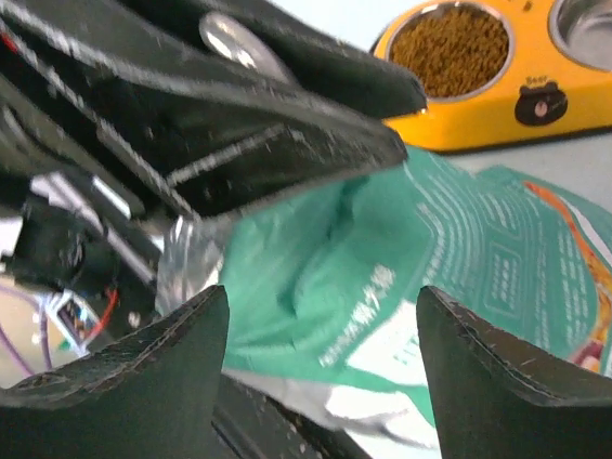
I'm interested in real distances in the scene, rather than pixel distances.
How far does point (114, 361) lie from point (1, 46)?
0.345 feet

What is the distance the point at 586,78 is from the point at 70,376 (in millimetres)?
522

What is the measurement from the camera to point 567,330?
0.221m

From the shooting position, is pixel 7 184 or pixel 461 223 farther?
pixel 7 184

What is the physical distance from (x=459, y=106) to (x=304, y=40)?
0.381 meters

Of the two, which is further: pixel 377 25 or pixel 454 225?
pixel 377 25

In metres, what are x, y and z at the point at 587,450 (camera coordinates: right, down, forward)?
(0.034, 0.027, 0.054)

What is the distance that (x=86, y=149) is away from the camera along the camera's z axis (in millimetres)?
157

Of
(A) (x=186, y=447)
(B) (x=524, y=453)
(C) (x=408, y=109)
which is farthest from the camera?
(C) (x=408, y=109)

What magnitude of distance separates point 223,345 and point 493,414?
85 mm

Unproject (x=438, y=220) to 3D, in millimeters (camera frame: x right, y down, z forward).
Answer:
(57, -4, 198)

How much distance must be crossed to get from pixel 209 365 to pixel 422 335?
0.064m

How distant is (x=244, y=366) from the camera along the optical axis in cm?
21.7

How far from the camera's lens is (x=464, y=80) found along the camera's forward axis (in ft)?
1.639

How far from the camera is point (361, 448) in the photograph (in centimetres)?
44.3

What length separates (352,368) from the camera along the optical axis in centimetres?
20.7

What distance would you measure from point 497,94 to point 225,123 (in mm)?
410

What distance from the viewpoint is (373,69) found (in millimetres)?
145

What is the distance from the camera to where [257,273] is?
18.5 cm

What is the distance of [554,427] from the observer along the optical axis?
6.0cm

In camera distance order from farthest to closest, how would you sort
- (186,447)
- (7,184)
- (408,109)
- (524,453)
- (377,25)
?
(377,25) → (7,184) → (408,109) → (186,447) → (524,453)

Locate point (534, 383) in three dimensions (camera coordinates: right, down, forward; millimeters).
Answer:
(36, 25, 72)

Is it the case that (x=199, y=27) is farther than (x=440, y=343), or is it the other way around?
(x=199, y=27)
